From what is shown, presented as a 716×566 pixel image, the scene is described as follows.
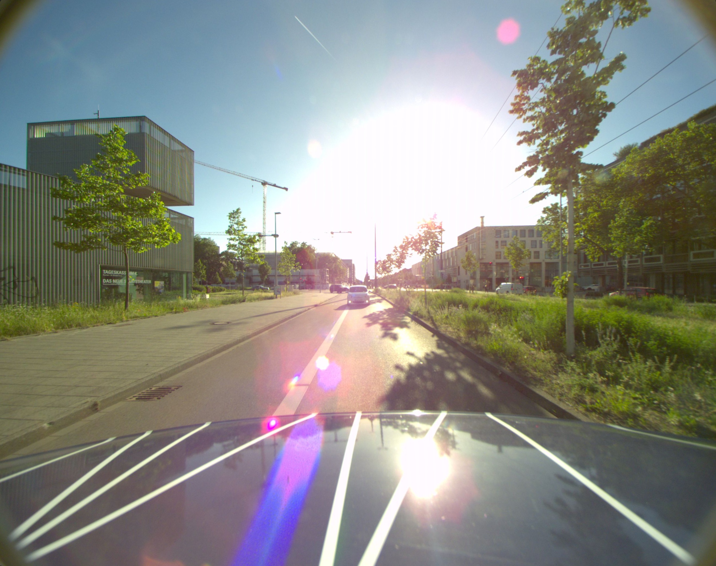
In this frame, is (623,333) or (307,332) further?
(307,332)

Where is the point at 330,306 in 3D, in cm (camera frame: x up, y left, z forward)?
(-157, 213, 1874)

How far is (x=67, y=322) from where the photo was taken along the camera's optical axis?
8.01m

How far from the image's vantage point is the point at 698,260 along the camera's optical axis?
28.8 meters

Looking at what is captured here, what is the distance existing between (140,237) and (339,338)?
10572 millimetres

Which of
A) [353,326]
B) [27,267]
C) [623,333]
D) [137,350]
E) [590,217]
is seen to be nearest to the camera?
[623,333]

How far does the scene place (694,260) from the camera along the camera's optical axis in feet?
95.7

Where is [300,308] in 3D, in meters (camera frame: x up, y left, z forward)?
(-1.50, 3.89, 16.61)

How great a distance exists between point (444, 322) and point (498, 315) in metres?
1.78

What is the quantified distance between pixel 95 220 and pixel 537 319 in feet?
50.8

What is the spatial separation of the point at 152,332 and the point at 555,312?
12253mm

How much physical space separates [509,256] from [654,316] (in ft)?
46.9

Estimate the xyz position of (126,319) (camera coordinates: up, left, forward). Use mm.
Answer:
(-1300, 9140, 9864)

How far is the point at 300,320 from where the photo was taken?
1213 cm

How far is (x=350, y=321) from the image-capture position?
1125cm

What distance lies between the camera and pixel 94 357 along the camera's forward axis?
218 inches

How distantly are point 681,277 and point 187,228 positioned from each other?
5948 cm

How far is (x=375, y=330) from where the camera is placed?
8.96 meters

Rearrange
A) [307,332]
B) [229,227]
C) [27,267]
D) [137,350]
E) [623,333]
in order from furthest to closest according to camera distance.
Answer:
[229,227], [27,267], [307,332], [137,350], [623,333]

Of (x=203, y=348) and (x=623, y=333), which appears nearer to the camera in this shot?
(x=623, y=333)

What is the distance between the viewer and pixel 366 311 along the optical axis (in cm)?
1527

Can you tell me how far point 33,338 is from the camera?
699 centimetres

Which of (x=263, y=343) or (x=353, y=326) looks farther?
(x=353, y=326)
